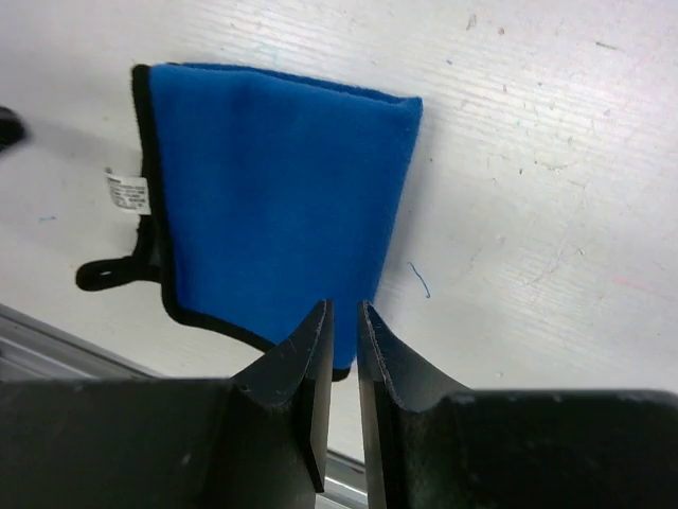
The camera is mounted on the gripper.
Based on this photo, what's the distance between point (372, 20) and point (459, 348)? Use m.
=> 0.186 m.
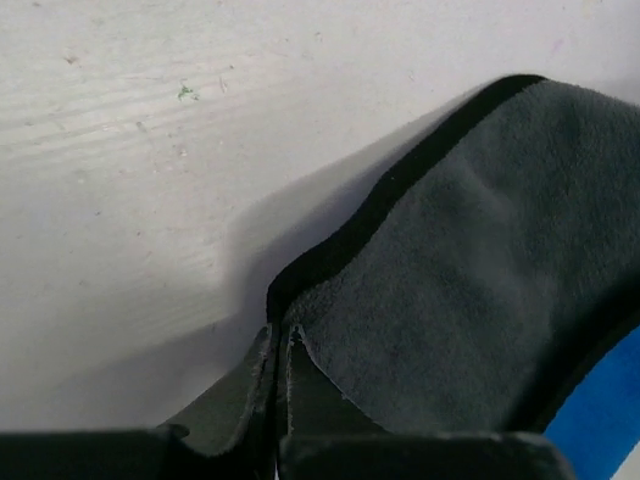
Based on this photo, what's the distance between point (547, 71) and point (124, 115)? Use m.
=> 0.207 m.
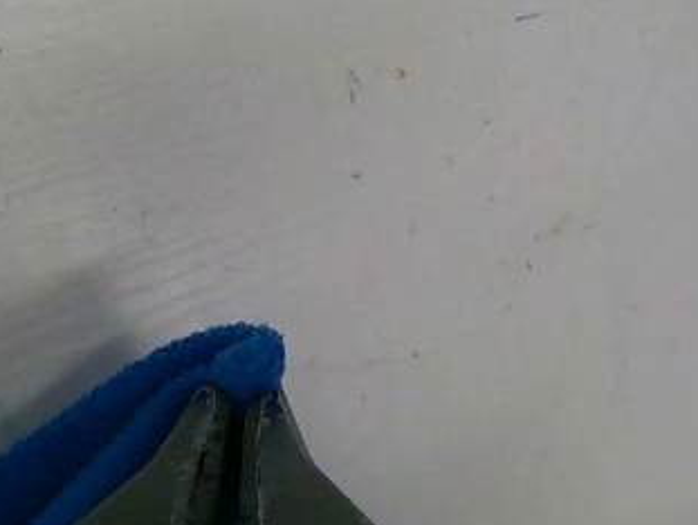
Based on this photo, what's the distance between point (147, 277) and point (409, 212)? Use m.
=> 0.070 m.
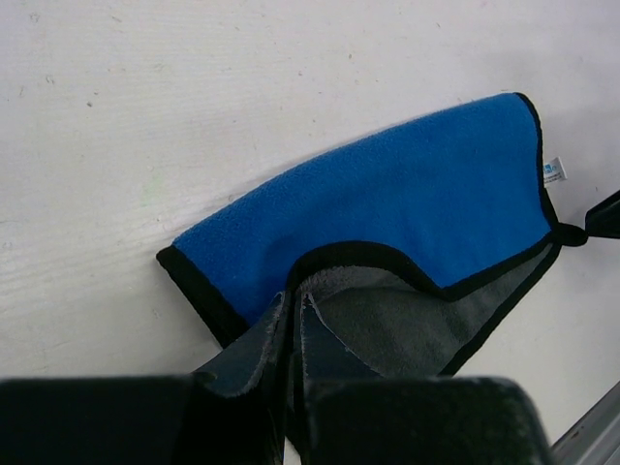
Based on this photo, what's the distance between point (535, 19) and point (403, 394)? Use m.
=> 0.462 m.
